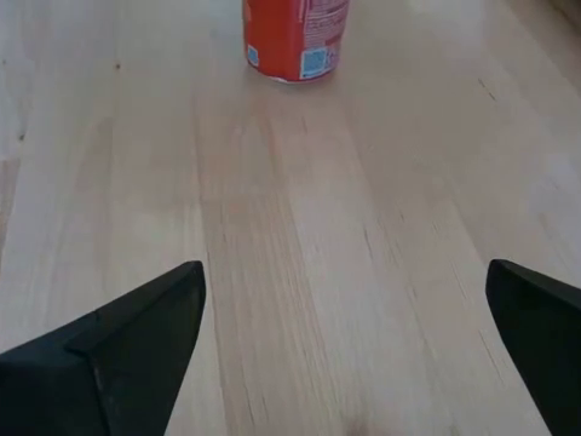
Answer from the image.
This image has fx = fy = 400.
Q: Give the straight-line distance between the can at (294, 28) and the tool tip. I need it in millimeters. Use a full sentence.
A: The gap from the gripper tips to the can at (294, 28) is around 182 millimetres.
